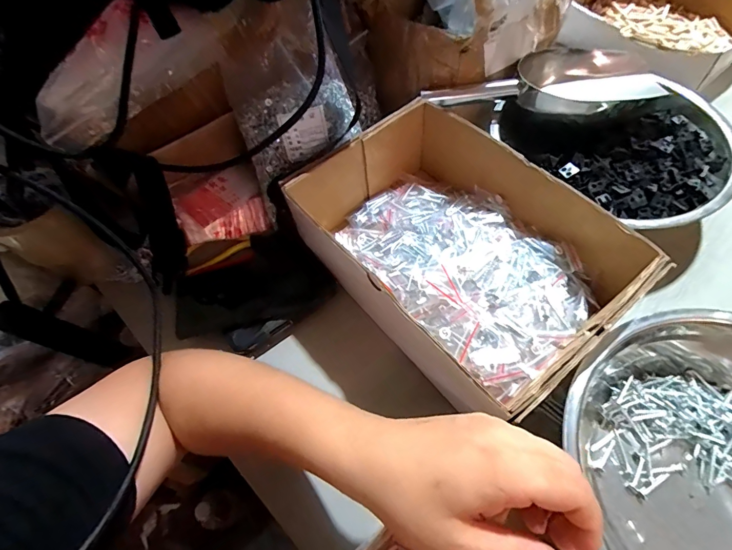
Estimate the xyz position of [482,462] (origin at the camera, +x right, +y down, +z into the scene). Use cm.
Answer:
(5.8, 9.3, 19.2)

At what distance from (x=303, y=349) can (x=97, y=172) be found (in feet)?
0.891

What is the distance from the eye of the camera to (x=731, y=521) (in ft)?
0.997

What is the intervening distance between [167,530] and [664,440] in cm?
93.8

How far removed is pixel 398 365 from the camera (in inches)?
15.80

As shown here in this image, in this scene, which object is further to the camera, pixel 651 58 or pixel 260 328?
pixel 651 58

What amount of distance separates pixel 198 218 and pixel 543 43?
1.471 ft

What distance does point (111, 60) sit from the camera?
289 millimetres

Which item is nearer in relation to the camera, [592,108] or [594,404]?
[594,404]

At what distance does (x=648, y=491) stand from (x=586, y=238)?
21.8 centimetres

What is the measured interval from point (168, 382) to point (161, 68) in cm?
24.4

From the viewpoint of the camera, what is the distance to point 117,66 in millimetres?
292

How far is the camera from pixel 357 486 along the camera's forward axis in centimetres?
21.1

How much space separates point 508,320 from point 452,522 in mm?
184

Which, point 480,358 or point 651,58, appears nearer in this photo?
point 480,358

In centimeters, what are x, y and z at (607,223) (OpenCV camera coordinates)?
(21.4, -4.5, 34.2)

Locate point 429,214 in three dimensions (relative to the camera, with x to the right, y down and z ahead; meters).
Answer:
(0.071, -0.068, 0.435)

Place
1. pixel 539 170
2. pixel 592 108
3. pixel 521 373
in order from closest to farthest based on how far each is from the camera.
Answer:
pixel 521 373, pixel 539 170, pixel 592 108

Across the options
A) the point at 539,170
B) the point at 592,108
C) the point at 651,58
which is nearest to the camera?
the point at 539,170

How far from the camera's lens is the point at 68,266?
1.364 feet

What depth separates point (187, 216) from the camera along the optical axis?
16.58 inches

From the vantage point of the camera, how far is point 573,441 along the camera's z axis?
28.0 cm

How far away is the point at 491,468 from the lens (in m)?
0.190
